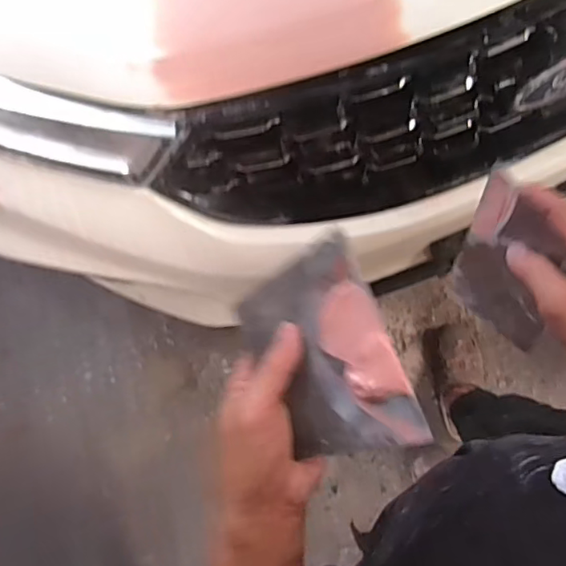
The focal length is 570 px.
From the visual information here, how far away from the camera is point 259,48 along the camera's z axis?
543mm

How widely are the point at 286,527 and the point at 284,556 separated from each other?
1.9 centimetres

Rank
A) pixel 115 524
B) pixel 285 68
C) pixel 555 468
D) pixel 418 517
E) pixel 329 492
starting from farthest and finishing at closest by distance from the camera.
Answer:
pixel 115 524 → pixel 329 492 → pixel 285 68 → pixel 418 517 → pixel 555 468

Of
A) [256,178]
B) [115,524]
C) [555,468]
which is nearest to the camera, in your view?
[555,468]

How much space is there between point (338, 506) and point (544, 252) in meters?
1.12

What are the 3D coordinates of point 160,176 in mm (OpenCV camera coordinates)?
(-132, -123, 681)

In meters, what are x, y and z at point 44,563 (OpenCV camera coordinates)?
(-0.553, 0.673, 1.541)

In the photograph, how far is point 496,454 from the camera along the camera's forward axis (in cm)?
41.6

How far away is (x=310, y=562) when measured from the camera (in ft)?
4.52

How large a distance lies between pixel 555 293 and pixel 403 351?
1047 mm

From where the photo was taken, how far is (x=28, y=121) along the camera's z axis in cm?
65.5

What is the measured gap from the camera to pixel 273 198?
2.440 feet

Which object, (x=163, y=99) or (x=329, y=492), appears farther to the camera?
(x=329, y=492)

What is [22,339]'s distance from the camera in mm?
1616

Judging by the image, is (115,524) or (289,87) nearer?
(289,87)

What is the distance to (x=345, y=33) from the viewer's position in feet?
1.75

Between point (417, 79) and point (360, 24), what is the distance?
100mm

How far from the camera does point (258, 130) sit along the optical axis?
24.24 inches

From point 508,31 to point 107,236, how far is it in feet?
1.77

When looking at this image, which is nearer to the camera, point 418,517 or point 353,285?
point 353,285

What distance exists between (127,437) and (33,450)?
23.9 centimetres

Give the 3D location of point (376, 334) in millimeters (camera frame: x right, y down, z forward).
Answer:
(61, 32, 354)

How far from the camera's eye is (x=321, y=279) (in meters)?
0.37
